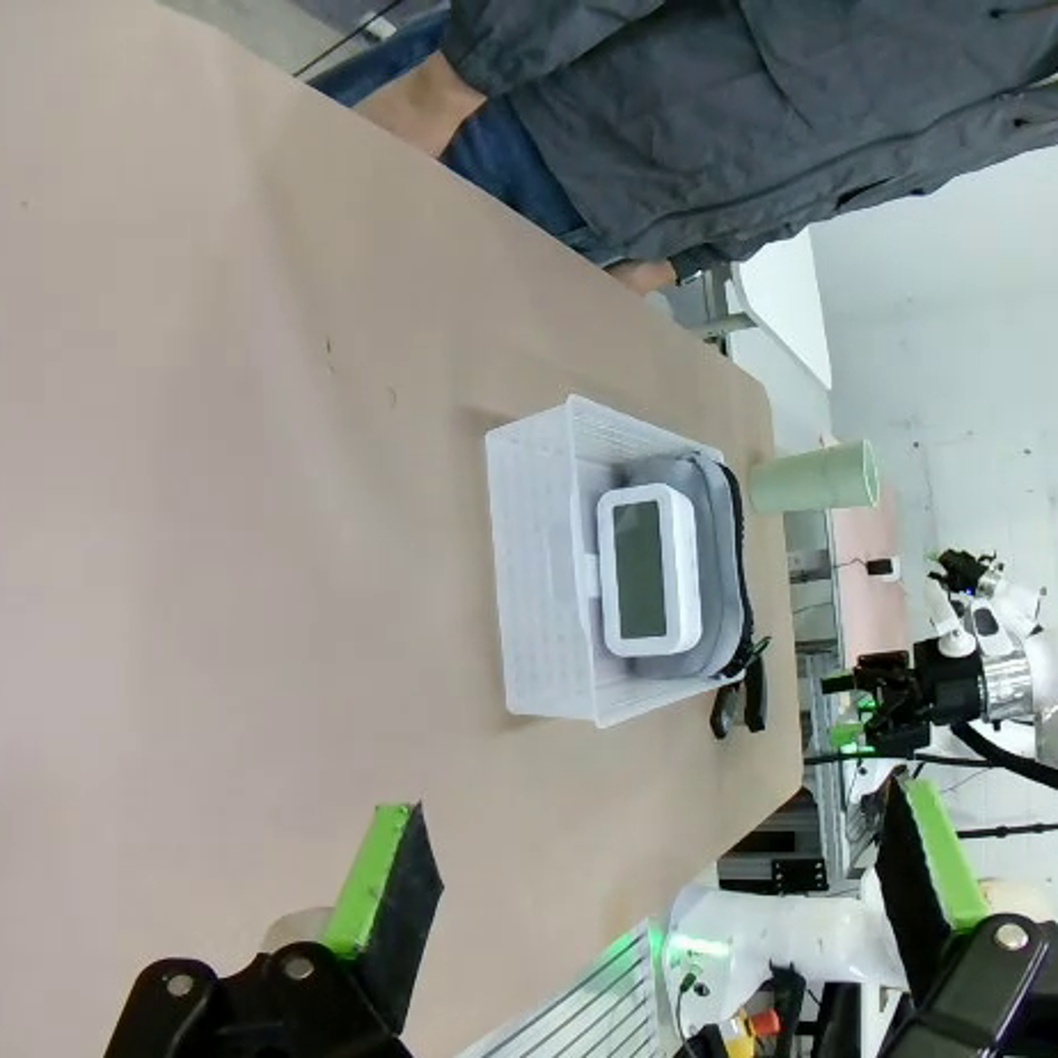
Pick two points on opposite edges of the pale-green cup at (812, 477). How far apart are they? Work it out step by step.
Actual size: about 7.6 cm
Opposite edges: (810, 452), (815, 511)
Size in the image = sqrt((815 - 810)^2 + (511 - 452)^2) = 59 px
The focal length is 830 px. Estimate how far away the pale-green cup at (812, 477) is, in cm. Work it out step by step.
Depth = focal length * actual size / size in the image = 830 * 7.6 / 59 = 106.9 cm
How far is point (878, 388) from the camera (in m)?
3.361
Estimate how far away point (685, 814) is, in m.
0.790
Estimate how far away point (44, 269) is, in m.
0.284
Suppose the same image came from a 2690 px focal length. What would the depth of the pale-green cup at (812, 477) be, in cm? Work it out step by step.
Depth = focal length * actual size / size in the image = 2690 * 7.6 / 59 = 346.5 cm
